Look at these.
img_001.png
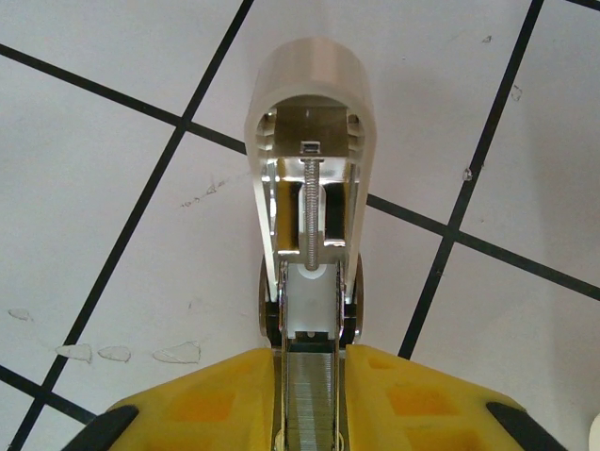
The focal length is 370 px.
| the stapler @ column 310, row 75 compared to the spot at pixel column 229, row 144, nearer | stapler @ column 310, row 75 |
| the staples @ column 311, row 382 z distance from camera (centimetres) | 10.0 |
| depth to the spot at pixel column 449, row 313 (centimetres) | 11.7 |
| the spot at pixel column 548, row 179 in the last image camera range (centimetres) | 12.4 |
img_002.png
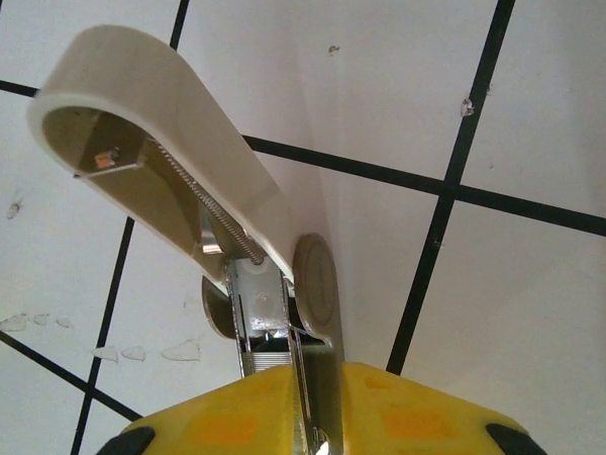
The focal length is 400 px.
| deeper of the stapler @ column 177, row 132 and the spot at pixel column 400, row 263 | spot at pixel column 400, row 263 |
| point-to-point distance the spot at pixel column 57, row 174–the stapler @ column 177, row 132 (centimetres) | 12.2 |
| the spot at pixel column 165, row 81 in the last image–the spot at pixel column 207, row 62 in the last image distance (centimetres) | 7.7 |
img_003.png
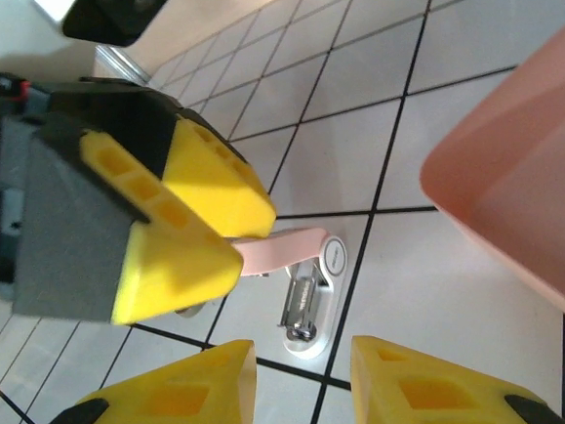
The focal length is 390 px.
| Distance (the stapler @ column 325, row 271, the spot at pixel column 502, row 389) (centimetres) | 14.5 |
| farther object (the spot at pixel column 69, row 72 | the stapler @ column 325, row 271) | stapler @ column 325, row 271 |
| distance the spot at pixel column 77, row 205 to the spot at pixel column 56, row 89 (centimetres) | 5.1 |
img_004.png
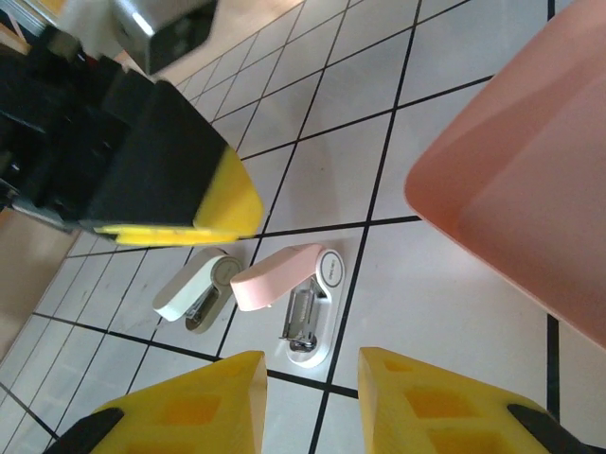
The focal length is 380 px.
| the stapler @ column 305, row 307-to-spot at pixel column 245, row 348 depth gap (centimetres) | 4.0 |
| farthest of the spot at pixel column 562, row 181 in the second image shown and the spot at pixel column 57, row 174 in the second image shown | spot at pixel column 57, row 174 in the second image shown |
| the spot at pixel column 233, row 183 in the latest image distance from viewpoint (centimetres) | 14.8 |
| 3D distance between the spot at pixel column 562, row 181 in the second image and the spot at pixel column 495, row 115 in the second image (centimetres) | 2.2 |
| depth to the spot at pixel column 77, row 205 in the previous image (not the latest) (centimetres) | 10.5 |
